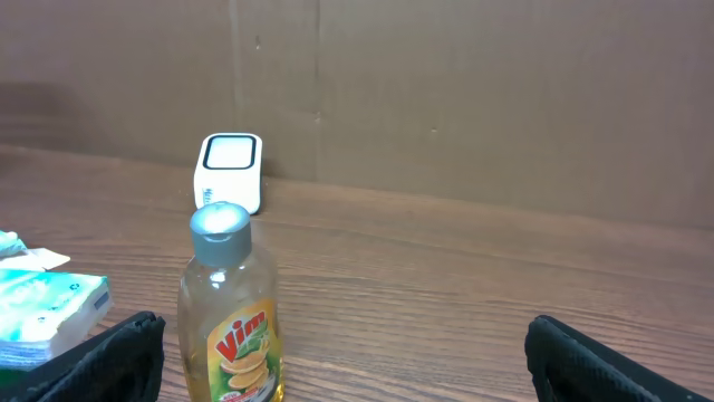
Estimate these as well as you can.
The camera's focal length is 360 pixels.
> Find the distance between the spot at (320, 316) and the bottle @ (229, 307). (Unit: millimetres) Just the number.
167
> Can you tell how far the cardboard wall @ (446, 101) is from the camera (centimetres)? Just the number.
55.9
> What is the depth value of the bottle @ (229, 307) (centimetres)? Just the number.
20.1
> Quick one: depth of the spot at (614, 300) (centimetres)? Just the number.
40.1
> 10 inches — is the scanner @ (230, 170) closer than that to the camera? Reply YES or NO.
NO.
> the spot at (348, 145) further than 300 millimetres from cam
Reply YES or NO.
YES.
